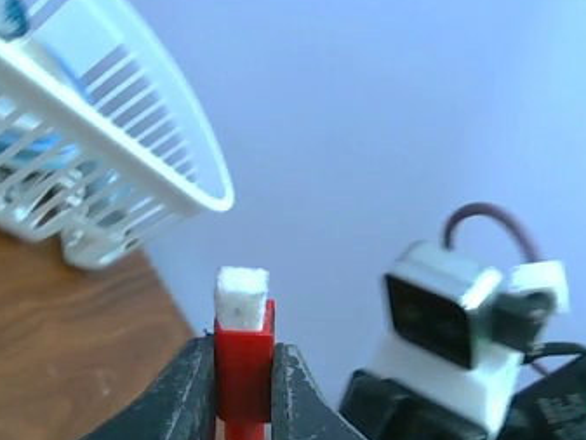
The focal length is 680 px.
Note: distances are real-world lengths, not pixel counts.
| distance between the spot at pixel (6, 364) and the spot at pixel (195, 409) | 18.5in |
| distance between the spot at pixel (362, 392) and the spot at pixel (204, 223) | 24.8in |
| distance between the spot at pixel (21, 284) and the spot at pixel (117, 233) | 3.9in |
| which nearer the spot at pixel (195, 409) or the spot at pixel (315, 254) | the spot at pixel (195, 409) |
